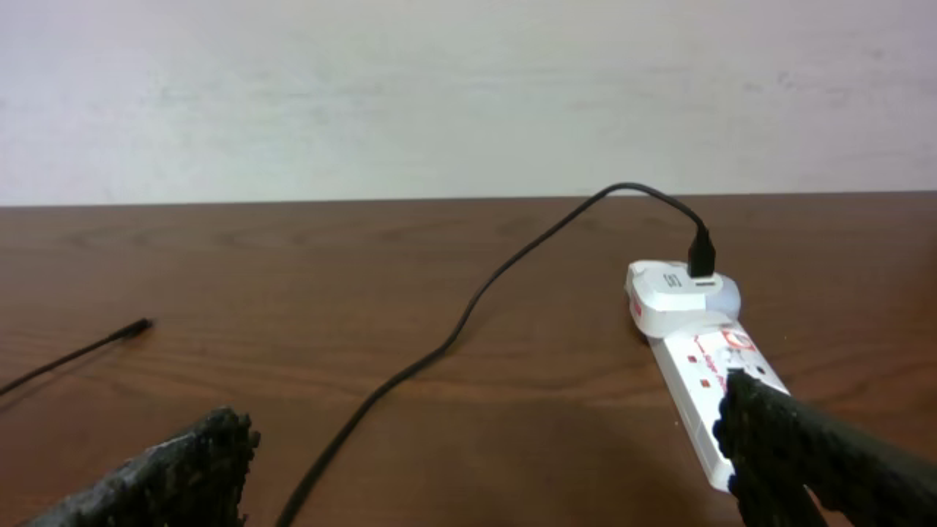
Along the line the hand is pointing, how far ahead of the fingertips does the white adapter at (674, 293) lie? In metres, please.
0.208 metres
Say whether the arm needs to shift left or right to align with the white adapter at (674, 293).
right
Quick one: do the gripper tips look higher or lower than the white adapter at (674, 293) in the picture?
lower
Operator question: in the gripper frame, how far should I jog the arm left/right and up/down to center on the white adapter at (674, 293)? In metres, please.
0.139 metres right / 0.080 metres down
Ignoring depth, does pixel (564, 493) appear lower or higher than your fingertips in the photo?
lower
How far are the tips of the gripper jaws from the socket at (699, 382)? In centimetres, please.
24.3 centimetres
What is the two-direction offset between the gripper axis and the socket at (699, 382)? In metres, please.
0.142 metres right / 0.115 metres down
